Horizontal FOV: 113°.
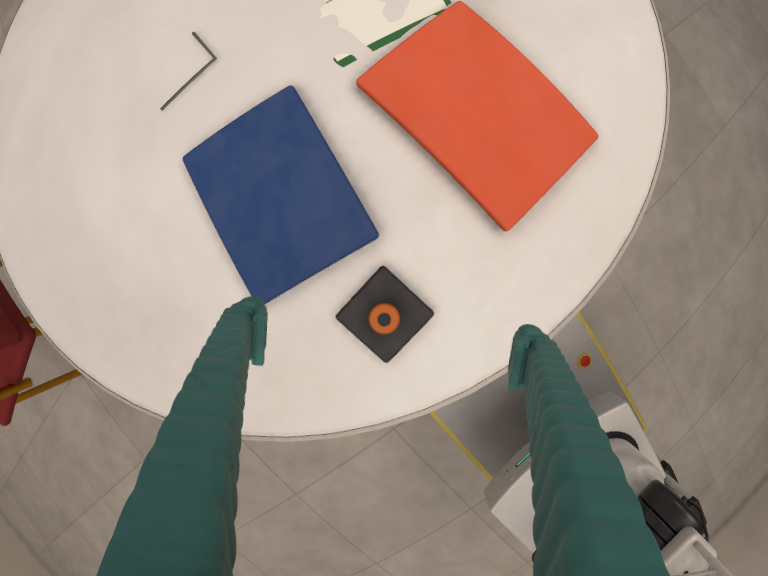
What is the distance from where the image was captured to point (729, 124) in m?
1.19

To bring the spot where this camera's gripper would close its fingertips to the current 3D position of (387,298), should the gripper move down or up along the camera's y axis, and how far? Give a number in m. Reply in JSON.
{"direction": "up", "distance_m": 0.027}

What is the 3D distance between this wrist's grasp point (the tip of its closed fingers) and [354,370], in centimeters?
26.5

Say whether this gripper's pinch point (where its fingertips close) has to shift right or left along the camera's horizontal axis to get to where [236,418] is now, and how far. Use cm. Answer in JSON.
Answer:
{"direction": "left", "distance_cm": 5.3}

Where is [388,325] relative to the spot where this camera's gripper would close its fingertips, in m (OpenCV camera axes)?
(0.002, 0.008, 0.205)

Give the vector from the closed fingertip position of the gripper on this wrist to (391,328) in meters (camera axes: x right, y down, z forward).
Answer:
(0.005, 0.012, 0.205)

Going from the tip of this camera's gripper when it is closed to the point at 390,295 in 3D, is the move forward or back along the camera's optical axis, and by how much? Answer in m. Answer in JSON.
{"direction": "forward", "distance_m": 0.227}

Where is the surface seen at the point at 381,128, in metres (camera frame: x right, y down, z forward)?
(-0.004, -0.223, 0.515)

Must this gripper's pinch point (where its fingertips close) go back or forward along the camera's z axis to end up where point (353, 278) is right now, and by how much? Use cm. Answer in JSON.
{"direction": "forward", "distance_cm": 23.6}

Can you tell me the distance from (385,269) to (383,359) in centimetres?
12.5

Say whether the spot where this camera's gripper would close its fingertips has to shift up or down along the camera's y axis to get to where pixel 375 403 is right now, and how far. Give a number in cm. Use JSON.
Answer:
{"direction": "down", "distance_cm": 12.8}

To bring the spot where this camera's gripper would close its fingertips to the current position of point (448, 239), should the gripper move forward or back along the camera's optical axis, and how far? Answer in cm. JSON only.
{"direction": "forward", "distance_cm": 22.8}

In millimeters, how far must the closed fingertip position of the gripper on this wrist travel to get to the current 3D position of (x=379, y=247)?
251

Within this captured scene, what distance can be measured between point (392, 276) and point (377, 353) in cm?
10.9

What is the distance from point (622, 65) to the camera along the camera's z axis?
0.49m

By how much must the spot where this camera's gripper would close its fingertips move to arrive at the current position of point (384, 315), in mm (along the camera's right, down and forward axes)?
(-4, -6, 201)

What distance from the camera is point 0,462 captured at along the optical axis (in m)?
1.44

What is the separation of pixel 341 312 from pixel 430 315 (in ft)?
0.40

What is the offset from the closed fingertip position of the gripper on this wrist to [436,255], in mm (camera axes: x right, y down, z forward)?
(68, -86, 231)

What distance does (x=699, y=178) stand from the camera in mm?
1226
